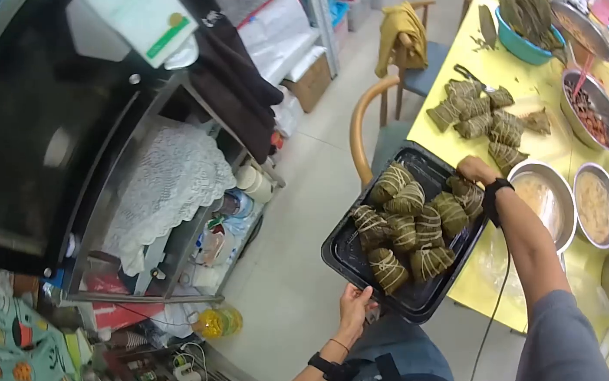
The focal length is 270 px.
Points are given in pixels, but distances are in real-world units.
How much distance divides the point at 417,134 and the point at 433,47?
174.7 centimetres

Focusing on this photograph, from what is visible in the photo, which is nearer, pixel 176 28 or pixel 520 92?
pixel 176 28

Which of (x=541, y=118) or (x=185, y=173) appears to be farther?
(x=185, y=173)

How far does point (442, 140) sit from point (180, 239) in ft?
3.40

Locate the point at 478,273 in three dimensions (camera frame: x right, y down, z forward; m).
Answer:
(0.386, 0.182, 0.483)

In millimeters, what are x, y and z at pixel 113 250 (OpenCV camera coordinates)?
(-784, 219, 855)

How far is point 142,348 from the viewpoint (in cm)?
100.2

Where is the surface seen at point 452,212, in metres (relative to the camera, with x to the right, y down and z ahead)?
(0.313, 0.045, 0.502)

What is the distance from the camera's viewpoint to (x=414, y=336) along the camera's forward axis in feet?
1.88

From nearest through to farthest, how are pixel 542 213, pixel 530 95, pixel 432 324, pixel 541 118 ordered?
1. pixel 542 213
2. pixel 541 118
3. pixel 530 95
4. pixel 432 324

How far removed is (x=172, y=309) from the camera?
43.44 inches

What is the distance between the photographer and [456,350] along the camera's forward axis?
161.2cm

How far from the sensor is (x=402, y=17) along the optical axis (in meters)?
0.87

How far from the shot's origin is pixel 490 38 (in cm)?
70.2

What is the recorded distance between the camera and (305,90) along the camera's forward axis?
4.976 feet

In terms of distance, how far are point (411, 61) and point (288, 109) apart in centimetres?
76.7

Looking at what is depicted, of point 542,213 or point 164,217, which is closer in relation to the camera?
point 542,213

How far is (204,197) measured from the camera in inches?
40.11

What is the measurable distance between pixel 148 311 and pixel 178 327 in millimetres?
208

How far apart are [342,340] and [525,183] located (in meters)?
0.57

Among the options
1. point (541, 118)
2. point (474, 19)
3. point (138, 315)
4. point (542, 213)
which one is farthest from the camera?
point (138, 315)

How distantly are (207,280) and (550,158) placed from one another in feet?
5.32

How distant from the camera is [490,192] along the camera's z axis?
387mm
